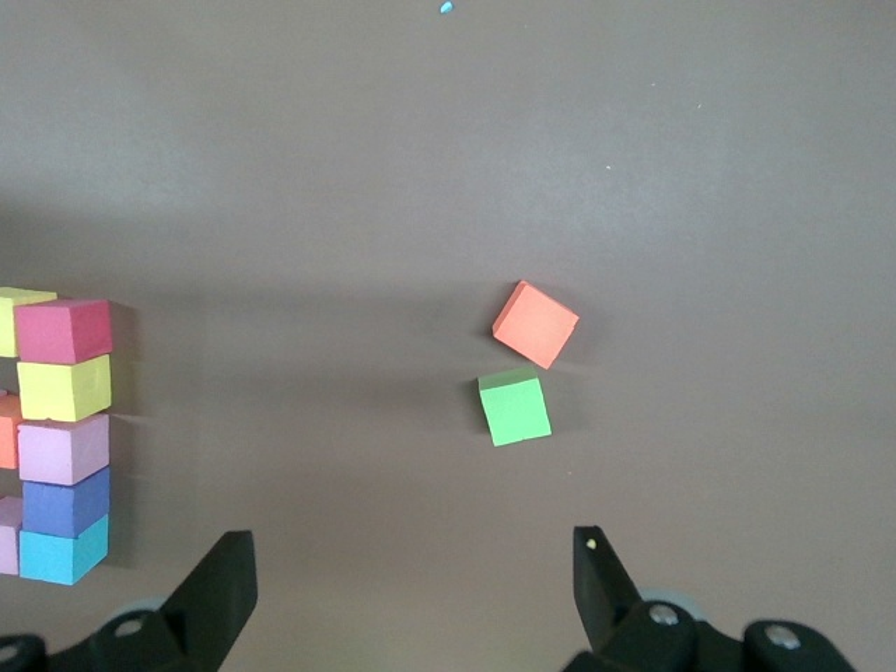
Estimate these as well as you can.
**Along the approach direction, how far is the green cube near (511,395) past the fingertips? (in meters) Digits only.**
0.363

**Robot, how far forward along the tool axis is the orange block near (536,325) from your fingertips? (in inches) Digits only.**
14.0

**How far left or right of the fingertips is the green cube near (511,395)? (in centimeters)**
right by 7.3

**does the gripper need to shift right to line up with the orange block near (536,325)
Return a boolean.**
true

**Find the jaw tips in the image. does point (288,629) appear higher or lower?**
lower

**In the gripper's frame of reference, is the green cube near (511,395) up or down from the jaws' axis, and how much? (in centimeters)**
down by 3.8

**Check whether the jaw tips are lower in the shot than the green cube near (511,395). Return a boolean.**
true

